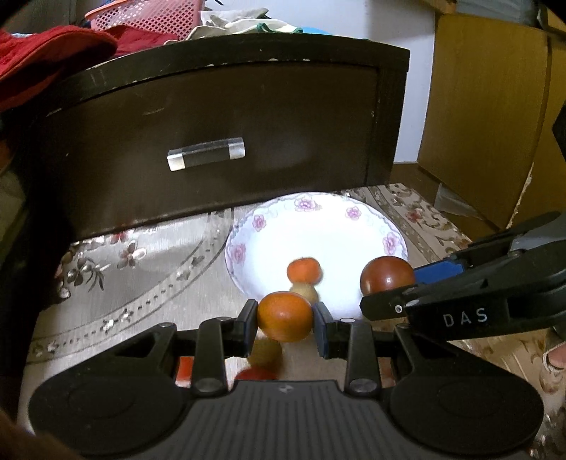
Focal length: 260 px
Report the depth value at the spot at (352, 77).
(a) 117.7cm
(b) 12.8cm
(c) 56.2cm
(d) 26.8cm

d

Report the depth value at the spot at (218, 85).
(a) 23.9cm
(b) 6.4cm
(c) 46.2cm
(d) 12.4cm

a

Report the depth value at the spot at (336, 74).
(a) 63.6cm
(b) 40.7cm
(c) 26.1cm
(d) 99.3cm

c

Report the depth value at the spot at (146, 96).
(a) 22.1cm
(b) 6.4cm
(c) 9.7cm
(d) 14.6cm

a

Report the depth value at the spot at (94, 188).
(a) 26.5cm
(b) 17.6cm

a

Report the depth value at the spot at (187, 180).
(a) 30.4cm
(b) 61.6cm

a

